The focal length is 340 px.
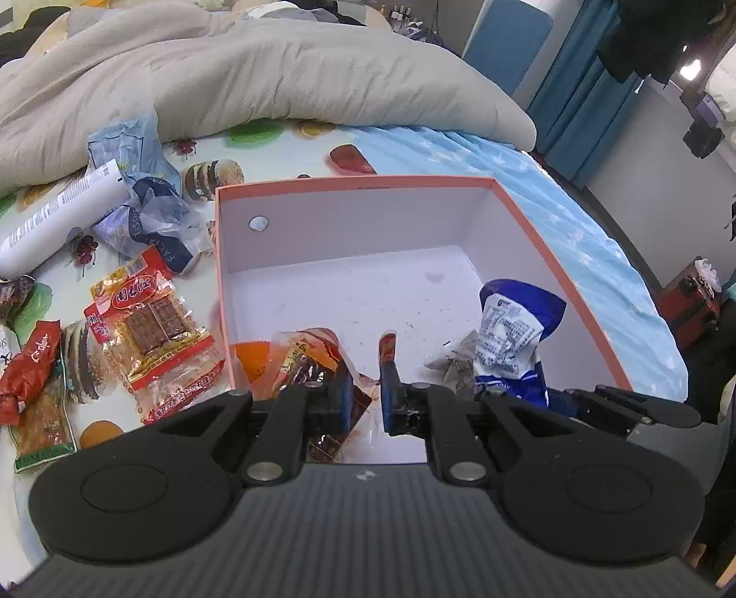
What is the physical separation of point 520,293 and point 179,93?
515 mm

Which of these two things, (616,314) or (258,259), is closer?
(258,259)

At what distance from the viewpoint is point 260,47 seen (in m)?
0.45

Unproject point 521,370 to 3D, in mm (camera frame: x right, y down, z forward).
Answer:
(98, 51, 200)

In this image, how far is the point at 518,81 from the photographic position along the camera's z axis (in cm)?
119.9

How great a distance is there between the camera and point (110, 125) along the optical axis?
34.8 cm

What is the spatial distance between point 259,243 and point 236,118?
29.1cm

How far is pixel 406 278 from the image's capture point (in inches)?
15.90

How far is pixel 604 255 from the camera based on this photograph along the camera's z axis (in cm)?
55.0

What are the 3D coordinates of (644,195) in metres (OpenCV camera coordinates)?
(1.647, -0.558, 1.494)

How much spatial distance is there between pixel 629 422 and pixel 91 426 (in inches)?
16.52

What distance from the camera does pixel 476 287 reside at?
0.42 m

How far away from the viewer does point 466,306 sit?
1.312 ft

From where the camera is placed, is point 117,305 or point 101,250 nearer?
point 117,305

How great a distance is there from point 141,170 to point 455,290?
1.384ft

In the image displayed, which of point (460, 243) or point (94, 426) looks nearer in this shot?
point (94, 426)

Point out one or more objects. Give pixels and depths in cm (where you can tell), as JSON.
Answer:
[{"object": "orange-red snack packet", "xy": [313, 359]}, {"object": "bed", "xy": [560, 211], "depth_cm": 58.4}, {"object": "blanket", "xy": [276, 69], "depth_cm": 46.8}, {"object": "box", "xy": [491, 238], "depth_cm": 39.6}]

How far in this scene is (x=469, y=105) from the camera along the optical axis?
0.60 metres
